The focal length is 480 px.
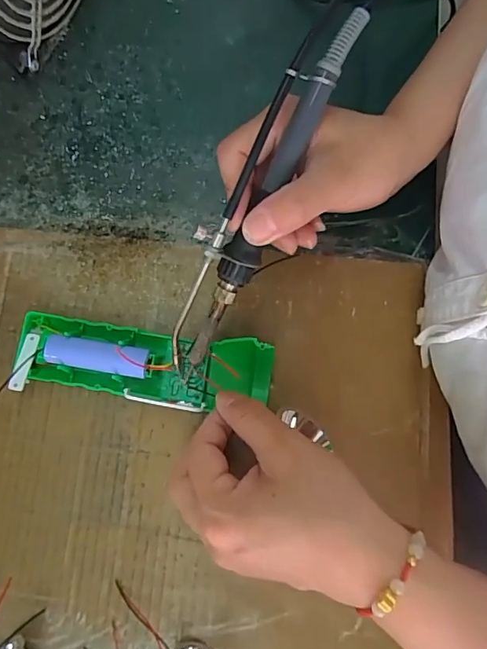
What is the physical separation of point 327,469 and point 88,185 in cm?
24.4

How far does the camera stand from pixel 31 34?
0.969 feet

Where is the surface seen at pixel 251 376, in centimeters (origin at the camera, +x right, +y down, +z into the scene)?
(0.4, 3.0, 29.5)

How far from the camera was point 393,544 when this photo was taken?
219mm

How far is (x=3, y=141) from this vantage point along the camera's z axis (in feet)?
1.066

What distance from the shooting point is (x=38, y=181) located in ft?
1.064

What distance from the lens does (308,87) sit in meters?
0.225

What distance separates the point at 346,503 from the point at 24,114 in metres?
0.326

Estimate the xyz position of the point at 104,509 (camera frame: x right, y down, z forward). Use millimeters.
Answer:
(-88, 113, 304)

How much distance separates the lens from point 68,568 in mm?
300

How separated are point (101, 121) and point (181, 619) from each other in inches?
12.95

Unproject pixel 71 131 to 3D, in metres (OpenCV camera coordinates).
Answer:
(-0.127, -0.142, 0.327)

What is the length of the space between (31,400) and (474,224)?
0.277 m

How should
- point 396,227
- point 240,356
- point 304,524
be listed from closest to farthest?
point 304,524, point 240,356, point 396,227

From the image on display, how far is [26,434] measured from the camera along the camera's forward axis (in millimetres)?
306

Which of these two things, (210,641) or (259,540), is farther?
(210,641)

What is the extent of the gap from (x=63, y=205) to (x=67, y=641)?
10.74 inches

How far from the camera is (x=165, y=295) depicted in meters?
0.318

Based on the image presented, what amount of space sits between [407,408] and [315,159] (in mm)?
168

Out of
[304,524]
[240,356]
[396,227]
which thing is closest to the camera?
[304,524]

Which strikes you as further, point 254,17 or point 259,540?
point 254,17

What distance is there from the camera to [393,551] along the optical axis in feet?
0.712

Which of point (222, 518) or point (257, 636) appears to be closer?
point (222, 518)
